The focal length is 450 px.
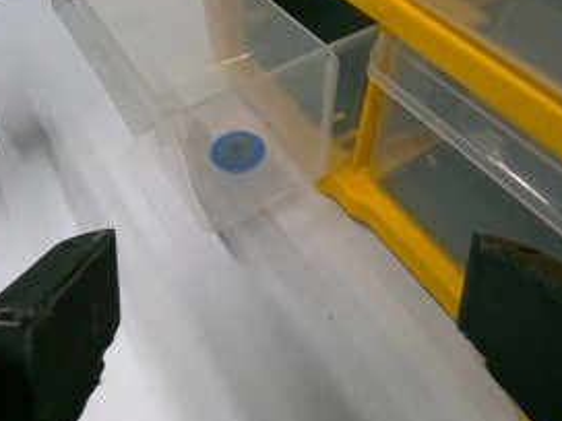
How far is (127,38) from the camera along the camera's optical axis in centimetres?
24.3

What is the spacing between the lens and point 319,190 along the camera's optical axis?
0.261 meters

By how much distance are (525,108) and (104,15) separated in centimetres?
19.9

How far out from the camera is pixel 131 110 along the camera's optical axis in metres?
0.161

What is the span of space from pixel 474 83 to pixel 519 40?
0.017m

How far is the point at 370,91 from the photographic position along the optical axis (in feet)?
0.653

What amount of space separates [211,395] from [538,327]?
151 mm

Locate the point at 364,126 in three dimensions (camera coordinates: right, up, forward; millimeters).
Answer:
(39, 39, 216)

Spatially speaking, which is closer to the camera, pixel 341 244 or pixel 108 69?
pixel 108 69

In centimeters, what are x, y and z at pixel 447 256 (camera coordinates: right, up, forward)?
(7.5, -2.1, 21.0)

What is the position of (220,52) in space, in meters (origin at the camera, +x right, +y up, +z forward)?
(-0.038, 0.098, 0.278)

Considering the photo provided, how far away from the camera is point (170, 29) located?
10.02 inches

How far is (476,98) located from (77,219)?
0.685 ft

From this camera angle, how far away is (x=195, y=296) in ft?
0.728

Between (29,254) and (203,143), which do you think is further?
(29,254)

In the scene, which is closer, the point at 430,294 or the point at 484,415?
the point at 484,415

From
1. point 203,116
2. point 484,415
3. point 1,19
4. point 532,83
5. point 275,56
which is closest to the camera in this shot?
point 532,83

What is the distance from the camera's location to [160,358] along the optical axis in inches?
8.03

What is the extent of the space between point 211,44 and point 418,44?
0.498ft

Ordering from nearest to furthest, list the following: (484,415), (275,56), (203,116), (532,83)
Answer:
(532,83)
(203,116)
(484,415)
(275,56)

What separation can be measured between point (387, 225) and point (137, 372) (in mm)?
137

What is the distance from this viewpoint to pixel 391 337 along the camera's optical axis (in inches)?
8.32

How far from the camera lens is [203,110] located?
6.08 inches
